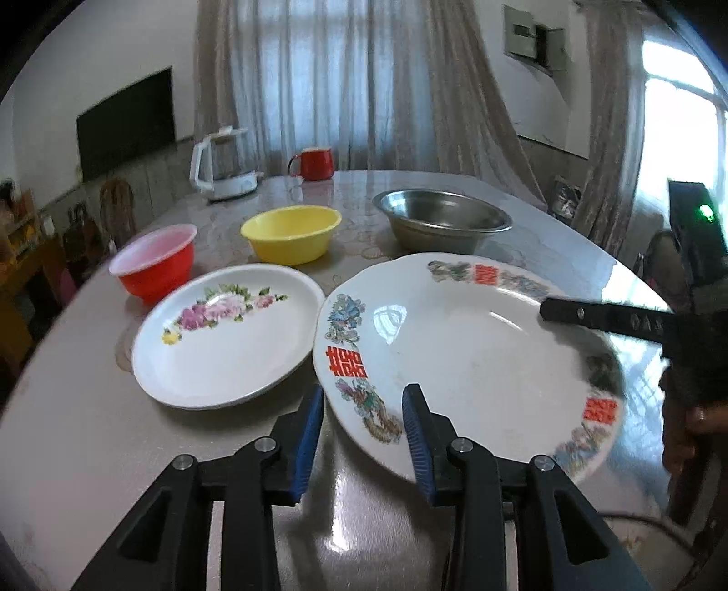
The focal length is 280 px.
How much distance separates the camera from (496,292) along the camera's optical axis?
206mm

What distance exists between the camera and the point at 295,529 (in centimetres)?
10.3

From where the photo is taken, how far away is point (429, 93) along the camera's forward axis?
52.95 inches

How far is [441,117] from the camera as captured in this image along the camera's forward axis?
1427 millimetres

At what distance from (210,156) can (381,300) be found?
1.892ft

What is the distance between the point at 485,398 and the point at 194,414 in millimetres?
184

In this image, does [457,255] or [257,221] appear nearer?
[457,255]

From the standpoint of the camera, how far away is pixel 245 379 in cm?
17.0

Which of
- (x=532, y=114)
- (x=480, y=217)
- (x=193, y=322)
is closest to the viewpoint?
(x=193, y=322)

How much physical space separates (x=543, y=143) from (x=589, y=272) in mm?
2522

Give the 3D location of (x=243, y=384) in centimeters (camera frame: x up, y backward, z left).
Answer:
(-4.4, -16.7, 7.7)

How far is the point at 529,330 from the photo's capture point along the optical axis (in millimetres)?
184

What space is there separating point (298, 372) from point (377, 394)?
69 mm

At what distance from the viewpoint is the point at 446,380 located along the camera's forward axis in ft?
0.54

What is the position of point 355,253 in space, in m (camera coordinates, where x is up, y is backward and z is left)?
(0.074, -0.323, 0.009)

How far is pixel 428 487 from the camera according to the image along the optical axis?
65mm

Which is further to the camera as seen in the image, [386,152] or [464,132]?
[386,152]

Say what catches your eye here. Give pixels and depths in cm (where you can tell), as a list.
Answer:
- red bowl (155, 264): 21.1 cm
- red mug (314, 164): 63.7 cm
- white flower plate (228, 337): 20.2 cm
- yellow bowl (291, 232)
- steel bowl (446, 223)
- white kettle (223, 168): 53.4 cm
